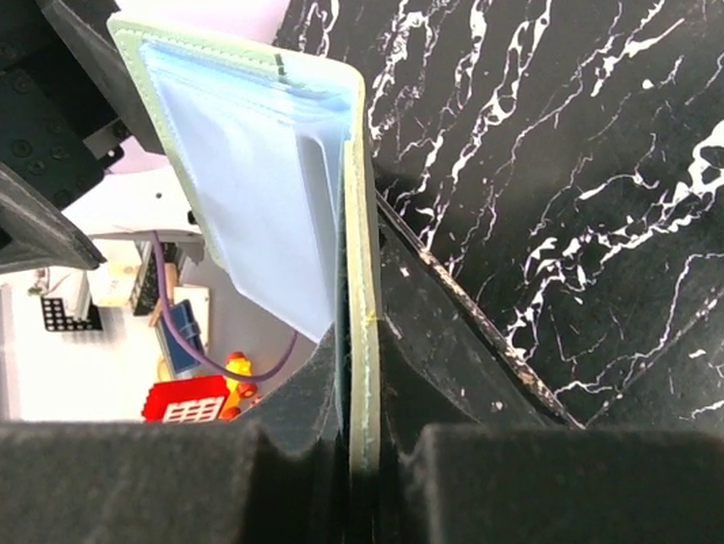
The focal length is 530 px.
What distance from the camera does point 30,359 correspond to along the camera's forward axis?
8.044ft

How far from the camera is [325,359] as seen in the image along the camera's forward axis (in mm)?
111

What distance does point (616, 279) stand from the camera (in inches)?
13.26

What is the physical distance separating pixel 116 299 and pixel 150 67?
3.376 feet

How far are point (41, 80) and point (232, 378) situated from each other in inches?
21.44

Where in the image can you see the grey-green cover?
(362,339)

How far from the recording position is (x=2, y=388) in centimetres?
229.1

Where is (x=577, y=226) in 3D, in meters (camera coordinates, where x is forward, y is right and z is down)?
(0.357, 0.146, -0.031)

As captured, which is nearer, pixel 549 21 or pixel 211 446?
pixel 211 446

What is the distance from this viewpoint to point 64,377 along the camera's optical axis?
2453mm

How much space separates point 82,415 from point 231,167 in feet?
8.43

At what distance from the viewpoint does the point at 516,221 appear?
396mm

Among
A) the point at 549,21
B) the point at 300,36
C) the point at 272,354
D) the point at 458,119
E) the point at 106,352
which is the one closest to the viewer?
the point at 549,21

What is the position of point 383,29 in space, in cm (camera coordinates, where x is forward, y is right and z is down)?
(51.8, 2.1, -23.9)

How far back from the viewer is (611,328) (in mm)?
338

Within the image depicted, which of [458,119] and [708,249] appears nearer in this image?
[708,249]

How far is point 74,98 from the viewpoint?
0.675 feet

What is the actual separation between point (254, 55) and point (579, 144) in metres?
0.29
